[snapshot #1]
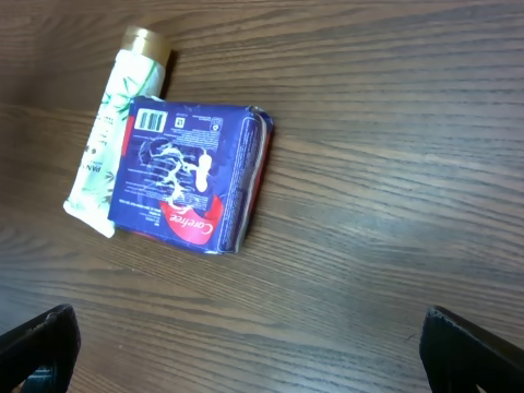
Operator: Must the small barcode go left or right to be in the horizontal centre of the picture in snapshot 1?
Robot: right
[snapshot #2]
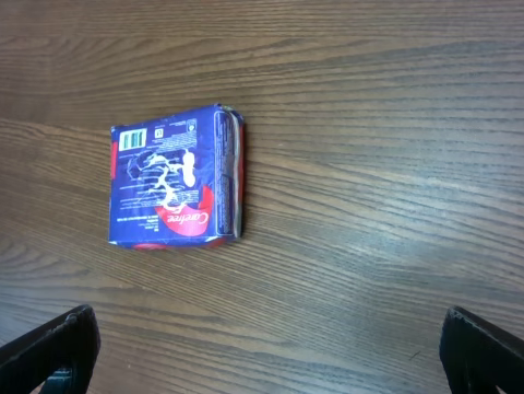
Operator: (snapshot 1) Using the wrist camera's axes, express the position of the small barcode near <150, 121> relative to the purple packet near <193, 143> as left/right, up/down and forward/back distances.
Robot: 0.04 m to the left, then 0.02 m up, then 0.02 m forward
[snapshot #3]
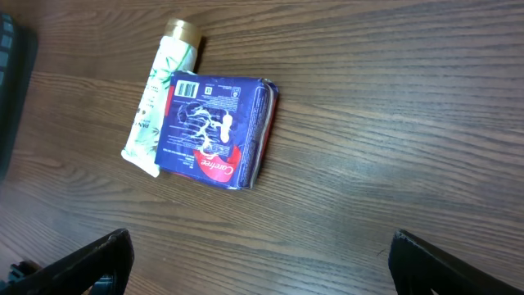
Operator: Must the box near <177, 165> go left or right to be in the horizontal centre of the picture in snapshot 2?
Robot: right
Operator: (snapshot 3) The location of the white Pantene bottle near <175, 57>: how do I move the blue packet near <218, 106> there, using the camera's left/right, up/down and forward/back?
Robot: 0.06 m to the left, then 0.07 m up, then 0.05 m forward
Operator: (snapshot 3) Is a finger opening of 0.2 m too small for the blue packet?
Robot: no
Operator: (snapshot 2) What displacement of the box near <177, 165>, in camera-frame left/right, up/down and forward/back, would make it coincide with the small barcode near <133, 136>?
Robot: 0.05 m to the left, then 0.03 m up, then 0.02 m forward
